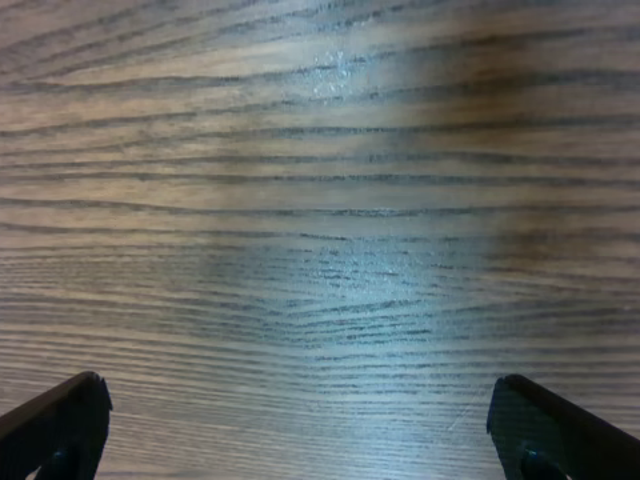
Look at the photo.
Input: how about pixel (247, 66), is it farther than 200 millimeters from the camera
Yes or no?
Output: no
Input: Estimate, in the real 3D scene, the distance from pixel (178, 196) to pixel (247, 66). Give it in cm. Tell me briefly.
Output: Taking depth into account, pixel (178, 196) and pixel (247, 66) are 4.3 centimeters apart.
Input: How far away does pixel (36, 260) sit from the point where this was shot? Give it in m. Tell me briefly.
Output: Measured from the camera, pixel (36, 260) is 0.147 meters away.
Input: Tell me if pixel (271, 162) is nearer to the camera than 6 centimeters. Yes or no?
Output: no
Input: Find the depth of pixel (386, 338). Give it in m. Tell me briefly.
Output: Pixel (386, 338) sits 0.134 meters from the camera.
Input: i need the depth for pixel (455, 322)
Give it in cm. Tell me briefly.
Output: Pixel (455, 322) appears at a camera distance of 12.7 centimeters.
